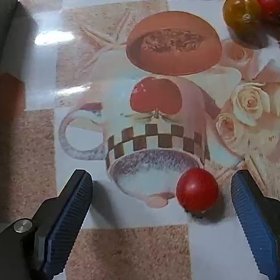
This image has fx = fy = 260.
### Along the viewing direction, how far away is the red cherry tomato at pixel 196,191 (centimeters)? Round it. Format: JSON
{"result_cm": 11}

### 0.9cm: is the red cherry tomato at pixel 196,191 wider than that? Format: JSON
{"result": true}

